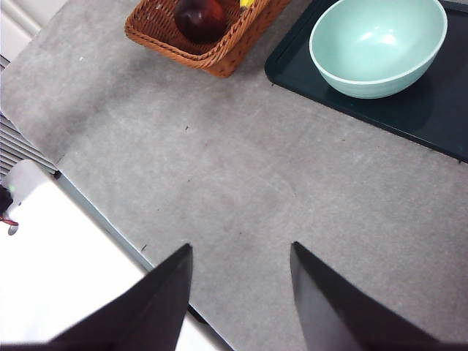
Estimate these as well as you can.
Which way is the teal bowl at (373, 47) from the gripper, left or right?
right

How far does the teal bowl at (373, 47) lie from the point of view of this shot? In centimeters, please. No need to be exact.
36 cm

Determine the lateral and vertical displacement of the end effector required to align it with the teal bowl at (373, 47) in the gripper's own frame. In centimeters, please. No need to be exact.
right by 15 cm, then up by 7 cm

